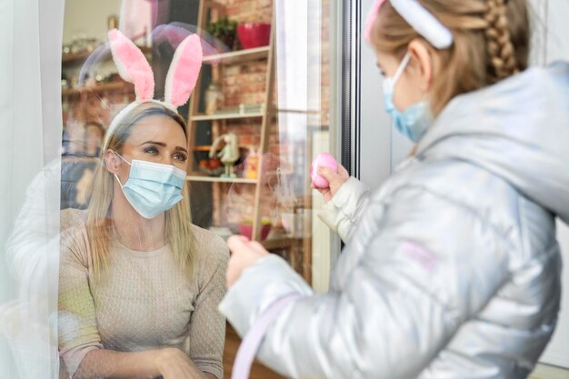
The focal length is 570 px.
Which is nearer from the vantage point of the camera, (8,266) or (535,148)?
(535,148)

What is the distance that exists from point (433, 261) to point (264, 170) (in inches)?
40.7

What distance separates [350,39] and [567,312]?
923 mm

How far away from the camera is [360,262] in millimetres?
799

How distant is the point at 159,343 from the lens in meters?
1.37

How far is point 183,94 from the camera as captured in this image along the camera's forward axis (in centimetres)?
137

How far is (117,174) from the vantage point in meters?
1.31

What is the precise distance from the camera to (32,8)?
1179mm

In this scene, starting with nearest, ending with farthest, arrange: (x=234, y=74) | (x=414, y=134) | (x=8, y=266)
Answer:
(x=414, y=134)
(x=8, y=266)
(x=234, y=74)

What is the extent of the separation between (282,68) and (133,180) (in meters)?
0.68

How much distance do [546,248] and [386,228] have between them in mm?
237

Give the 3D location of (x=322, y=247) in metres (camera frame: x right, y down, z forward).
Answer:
(0.12, 0.18, 1.77)

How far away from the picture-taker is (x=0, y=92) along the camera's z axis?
45.8 inches

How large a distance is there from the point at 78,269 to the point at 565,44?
1.21m

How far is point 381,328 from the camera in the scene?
72cm

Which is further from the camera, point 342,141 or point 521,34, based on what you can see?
point 342,141

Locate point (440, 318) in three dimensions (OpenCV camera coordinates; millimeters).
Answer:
(198, 164, 721)

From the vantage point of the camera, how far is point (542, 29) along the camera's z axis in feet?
3.89

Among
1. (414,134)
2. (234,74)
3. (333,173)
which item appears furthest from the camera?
(234,74)

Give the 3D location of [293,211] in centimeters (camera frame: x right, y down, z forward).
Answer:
(3, 7, 178)

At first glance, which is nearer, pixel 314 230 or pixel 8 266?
pixel 8 266

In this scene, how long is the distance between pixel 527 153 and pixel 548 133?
4 centimetres

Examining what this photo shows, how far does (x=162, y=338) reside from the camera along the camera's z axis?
1373 mm
